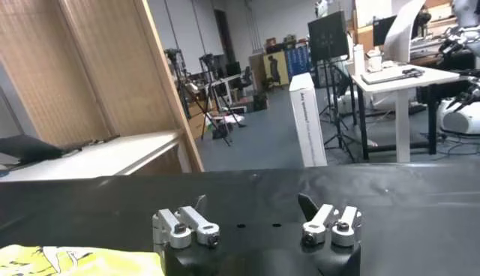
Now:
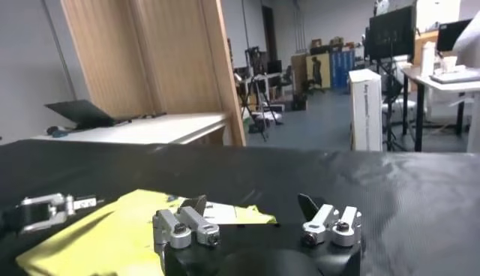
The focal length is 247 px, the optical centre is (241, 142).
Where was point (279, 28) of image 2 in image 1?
[232, 31]
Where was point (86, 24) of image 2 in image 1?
[18, 49]
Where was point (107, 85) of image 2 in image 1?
[53, 112]
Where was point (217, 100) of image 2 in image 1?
[169, 117]
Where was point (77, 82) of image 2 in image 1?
[20, 108]
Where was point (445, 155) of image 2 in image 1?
[348, 168]
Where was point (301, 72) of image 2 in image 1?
[260, 71]
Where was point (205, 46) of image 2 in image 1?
[150, 64]
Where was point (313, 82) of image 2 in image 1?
[272, 80]
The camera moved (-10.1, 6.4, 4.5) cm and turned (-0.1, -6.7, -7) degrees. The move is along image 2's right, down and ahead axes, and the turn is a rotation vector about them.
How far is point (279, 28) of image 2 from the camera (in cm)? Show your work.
In image 1: (232, 31)
Lens distortion: small
Corrected for the turn = (232, 31) rotated by (0.1, 6.7, 7) degrees = (275, 31)
Parallax in x = 275 − 279 = -4 px, too small to triangulate
Depth by eye ≈ 655.0 cm
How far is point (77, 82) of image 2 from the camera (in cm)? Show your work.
In image 1: (20, 108)
Lens distortion: small
Corrected for the turn = (20, 108) rotated by (0.1, 6.7, 7) degrees = (72, 88)
Parallax in y = 88 − 82 = 6 px, too small to triangulate
Depth by eye ≈ 301.5 cm
